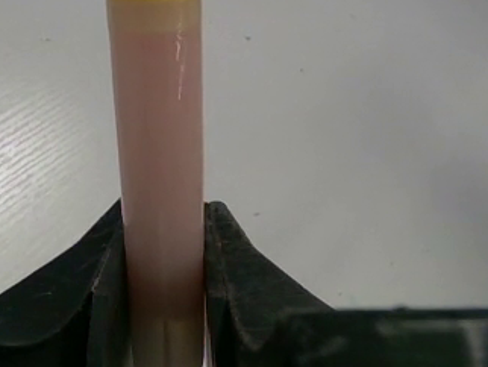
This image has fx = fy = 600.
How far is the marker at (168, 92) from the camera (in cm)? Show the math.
Real span ≈ 1.3 cm
Edge pixels: (114, 93), (200, 92)
Apparent span = √((200 - 114)² + (93 - 92)²) = 86 px
Depth = focal length × real span / apparent span = 600 × 1.3 / 86 = 9.1 cm
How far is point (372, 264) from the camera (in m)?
0.360
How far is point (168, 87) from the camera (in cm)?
8.9
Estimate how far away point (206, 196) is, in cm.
33.1
